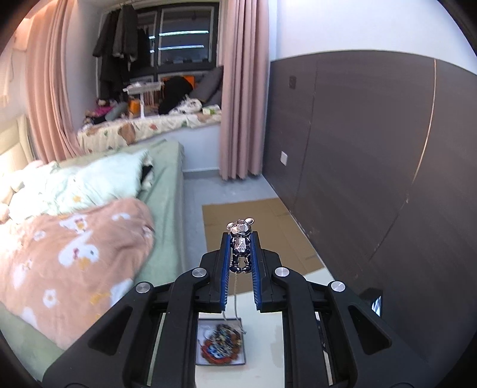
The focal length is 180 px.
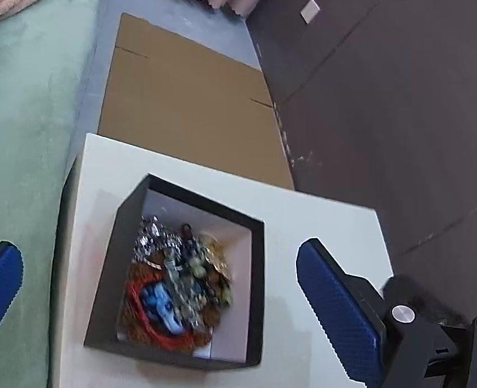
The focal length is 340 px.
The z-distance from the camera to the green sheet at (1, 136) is 23.0 cm.
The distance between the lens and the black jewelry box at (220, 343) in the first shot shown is 29.9 cm.
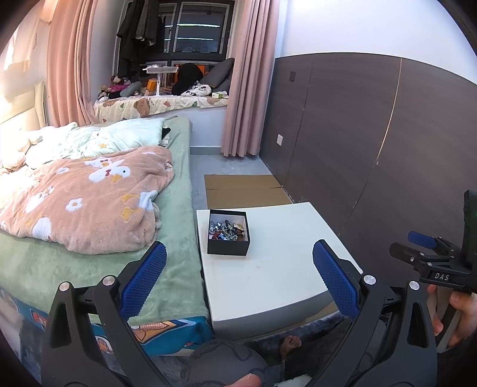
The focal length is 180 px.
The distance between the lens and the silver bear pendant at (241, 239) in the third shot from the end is 11.4 cm.
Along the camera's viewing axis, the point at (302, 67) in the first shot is 98.9 cm out.
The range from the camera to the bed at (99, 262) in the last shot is 35.4 cm.
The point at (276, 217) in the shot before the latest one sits 38.7 cm from the camera.
